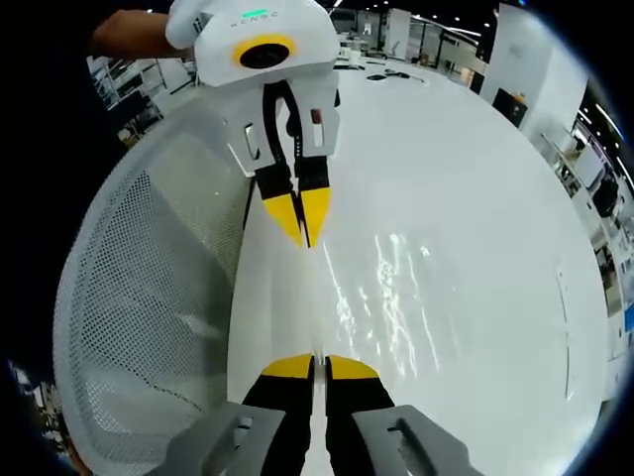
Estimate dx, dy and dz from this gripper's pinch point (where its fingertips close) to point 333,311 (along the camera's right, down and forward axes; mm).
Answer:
(4, 1, 76)

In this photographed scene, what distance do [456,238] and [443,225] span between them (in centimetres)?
2.6

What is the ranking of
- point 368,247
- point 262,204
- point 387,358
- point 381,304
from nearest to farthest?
point 387,358 → point 381,304 → point 368,247 → point 262,204

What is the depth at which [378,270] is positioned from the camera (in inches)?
8.80

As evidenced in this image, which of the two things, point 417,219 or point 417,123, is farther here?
point 417,123

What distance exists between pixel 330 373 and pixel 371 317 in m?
0.122

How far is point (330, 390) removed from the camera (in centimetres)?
7.6

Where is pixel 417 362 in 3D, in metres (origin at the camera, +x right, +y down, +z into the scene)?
(0.102, 0.110, 0.177)

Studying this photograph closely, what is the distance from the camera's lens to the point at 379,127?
0.366m

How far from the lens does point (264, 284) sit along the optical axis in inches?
8.52

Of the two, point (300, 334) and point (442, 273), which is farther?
point (442, 273)

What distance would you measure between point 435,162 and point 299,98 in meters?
0.326

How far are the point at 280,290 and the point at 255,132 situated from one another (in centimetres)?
15.2

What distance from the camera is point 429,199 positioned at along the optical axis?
0.897ft

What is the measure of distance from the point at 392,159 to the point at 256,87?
0.917ft

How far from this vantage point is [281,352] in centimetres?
18.4

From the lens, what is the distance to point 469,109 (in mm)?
528

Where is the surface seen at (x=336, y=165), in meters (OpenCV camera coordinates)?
(0.029, -0.138, 0.301)

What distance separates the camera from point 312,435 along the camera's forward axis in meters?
0.144

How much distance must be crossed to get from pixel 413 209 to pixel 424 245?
57 millimetres

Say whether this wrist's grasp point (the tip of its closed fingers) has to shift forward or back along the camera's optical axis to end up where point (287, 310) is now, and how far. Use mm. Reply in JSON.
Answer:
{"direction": "forward", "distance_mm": 76}

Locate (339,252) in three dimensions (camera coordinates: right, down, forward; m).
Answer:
(0.024, -0.003, 0.233)

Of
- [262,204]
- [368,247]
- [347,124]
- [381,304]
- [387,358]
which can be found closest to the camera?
[387,358]

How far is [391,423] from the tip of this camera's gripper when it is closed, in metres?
0.080

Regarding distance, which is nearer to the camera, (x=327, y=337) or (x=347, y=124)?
(x=327, y=337)

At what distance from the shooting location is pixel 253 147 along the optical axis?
0.119 metres

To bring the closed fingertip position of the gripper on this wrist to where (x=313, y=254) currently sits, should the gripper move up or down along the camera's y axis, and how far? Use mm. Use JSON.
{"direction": "up", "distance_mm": 56}
